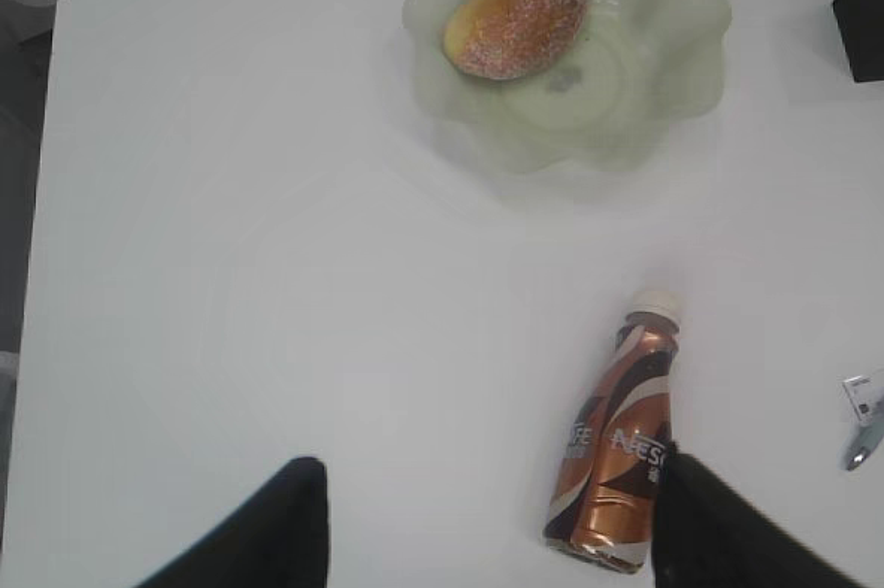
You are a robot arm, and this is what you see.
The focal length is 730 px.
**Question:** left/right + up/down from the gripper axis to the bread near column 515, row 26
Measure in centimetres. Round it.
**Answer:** Move 2cm right and 8cm up.

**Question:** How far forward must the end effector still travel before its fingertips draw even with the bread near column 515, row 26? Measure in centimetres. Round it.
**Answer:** Looks like 42cm.

